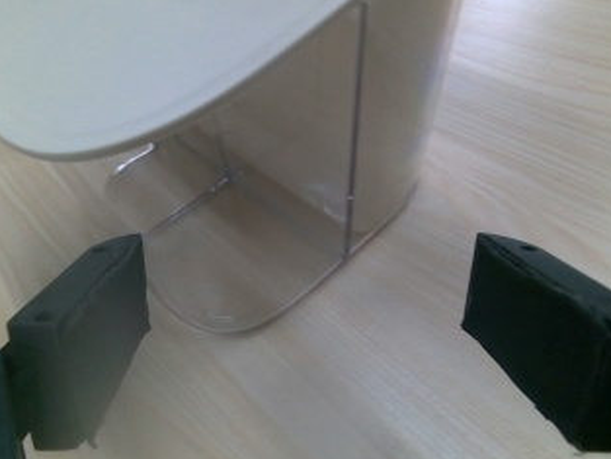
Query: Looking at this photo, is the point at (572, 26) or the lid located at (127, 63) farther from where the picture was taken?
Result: the point at (572, 26)
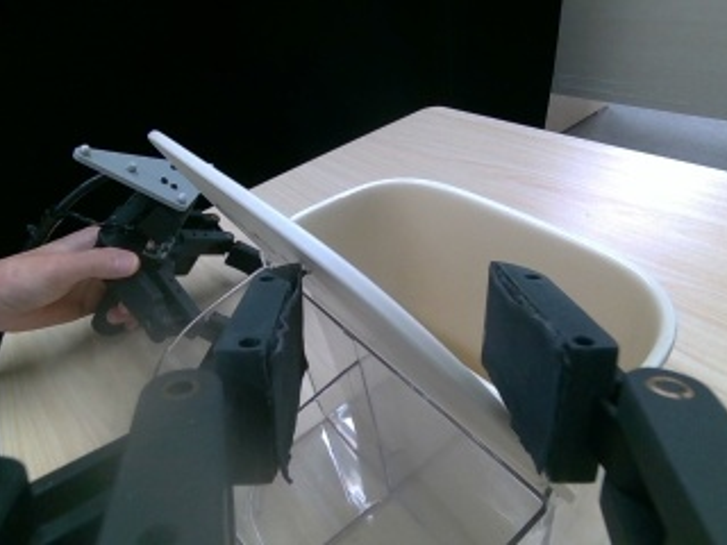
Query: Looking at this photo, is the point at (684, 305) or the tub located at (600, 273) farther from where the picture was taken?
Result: the point at (684, 305)
